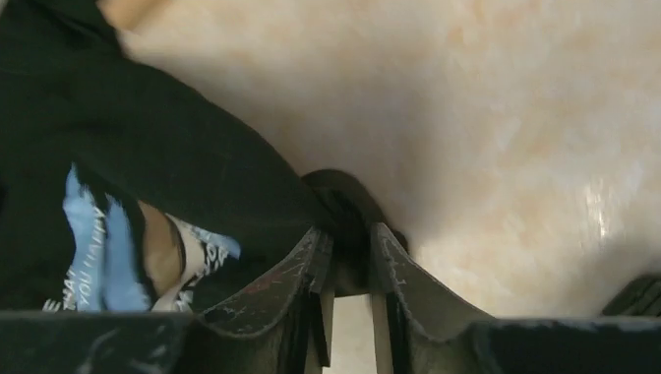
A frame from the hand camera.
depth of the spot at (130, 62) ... 37.8 cm
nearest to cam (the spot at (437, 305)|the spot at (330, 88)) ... the spot at (437, 305)
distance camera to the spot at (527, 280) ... 29.0 cm
